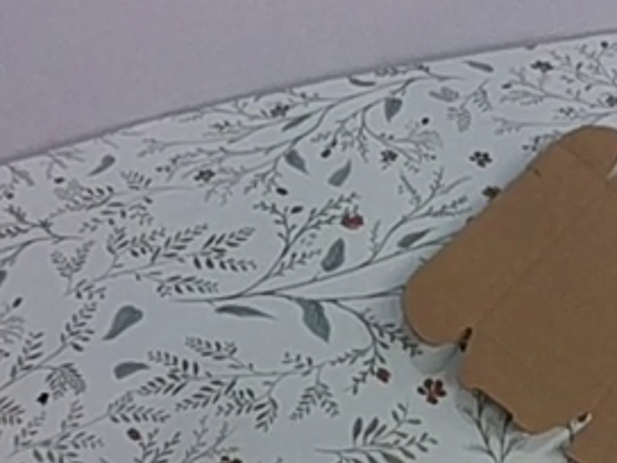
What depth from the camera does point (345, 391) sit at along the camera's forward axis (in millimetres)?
453

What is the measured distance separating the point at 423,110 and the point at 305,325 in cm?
23.4

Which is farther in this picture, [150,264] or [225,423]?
[150,264]

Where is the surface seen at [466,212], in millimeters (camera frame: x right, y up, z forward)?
(113, 14, 547)

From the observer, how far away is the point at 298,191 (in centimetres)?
57.7

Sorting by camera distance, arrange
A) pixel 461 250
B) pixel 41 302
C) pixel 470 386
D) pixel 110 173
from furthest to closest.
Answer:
pixel 110 173 > pixel 41 302 > pixel 461 250 > pixel 470 386

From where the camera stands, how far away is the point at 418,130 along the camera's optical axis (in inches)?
24.22

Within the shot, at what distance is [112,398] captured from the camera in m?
0.47

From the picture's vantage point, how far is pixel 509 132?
23.79 inches

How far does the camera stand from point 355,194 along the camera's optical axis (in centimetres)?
57.0

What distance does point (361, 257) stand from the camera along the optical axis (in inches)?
20.69

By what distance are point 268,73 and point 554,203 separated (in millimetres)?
274

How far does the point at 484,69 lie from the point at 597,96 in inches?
4.08

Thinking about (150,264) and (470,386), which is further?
(150,264)

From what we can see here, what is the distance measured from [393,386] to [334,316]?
0.07m

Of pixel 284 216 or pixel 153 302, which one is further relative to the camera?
pixel 284 216

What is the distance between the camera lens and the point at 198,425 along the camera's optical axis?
448 mm

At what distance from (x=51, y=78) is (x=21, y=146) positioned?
0.235 feet

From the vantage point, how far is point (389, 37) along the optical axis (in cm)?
66.1

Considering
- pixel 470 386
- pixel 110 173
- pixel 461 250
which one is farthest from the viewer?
pixel 110 173

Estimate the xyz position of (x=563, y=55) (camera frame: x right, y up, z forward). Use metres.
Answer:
(0.231, 0.167, 0.678)

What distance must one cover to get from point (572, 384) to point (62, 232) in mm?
383

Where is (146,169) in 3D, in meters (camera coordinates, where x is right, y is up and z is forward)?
(-0.130, 0.051, 0.613)
